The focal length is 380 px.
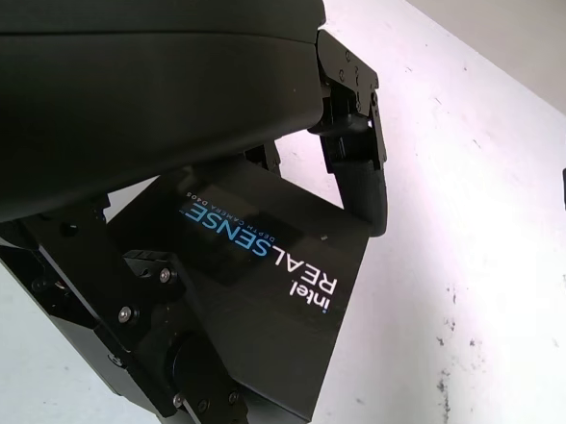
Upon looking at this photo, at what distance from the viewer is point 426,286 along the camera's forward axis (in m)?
0.275

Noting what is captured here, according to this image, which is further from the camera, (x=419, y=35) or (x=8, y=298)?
(x=419, y=35)

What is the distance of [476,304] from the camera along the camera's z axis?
0.945 ft

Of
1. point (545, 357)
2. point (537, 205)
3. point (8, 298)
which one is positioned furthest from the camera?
point (537, 205)

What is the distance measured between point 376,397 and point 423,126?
256 mm

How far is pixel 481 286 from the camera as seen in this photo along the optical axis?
299mm

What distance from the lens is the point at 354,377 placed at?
22.2 cm

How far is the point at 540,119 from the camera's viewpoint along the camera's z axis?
47.7 cm

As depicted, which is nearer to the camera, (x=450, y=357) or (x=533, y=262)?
(x=450, y=357)

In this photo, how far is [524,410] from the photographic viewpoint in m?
0.262

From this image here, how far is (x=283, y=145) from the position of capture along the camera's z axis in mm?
281

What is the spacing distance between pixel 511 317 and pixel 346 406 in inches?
6.74

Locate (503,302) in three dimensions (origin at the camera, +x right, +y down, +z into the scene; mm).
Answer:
(178, 73, 301)

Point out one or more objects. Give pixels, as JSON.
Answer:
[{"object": "RealSense lid", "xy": [261, 292]}]

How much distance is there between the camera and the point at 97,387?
0.160 metres

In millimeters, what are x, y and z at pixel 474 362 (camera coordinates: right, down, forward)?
(134, 106, 263)

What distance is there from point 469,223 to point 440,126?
11.1 centimetres

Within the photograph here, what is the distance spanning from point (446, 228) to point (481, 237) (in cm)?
4.0
